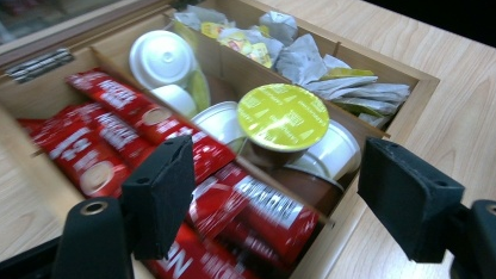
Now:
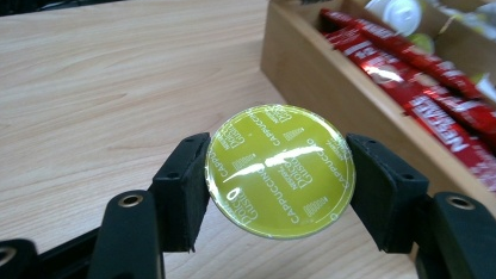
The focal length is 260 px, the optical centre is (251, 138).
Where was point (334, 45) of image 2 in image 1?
[39, 147]
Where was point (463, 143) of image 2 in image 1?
[186, 262]
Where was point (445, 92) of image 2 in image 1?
hidden
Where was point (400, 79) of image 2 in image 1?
[113, 178]
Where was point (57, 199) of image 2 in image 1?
out of view
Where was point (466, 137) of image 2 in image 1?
[192, 248]
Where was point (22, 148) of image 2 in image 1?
out of view
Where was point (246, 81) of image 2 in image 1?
[10, 188]
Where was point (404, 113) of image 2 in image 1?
hidden
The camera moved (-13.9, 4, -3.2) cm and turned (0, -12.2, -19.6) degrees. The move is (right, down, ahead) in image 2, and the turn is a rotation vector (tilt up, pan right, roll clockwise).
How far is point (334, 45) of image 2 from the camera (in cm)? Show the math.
In image 1: (39, 147)
Lens distortion: small
With the camera's turn undone = (39, 147) rotated by (0, 12.2, 19.6) degrees = (125, 92)
Parallax in x = 125 - 334 = -209 px
Pixels from centre = 125 - 251 = -126 px
Depth = (focal length × move right - pixels from centre × move ahead) / parallax = (260 × (-13.9) - (-126) × (-3.2)) / (-209) = (-3614 - 403.2) / (-209) = -4017.2 / (-209) = 19.2 cm
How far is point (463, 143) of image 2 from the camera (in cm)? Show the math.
In image 1: (186, 262)
Lens distortion: small
With the camera's turn undone = (186, 262) rotated by (0, 12.2, 19.6) degrees = (206, 238)
Parallax in x = 206 - 463 = -257 px
Pixels from centre = 206 - 251 = -45 px
Depth = (focal length × move right - pixels from centre × move ahead) / parallax = (260 × (-13.9) - (-45) × (-3.2)) / (-257) = (-3614 - 144) / (-257) = -3758 / (-257) = 14.6 cm
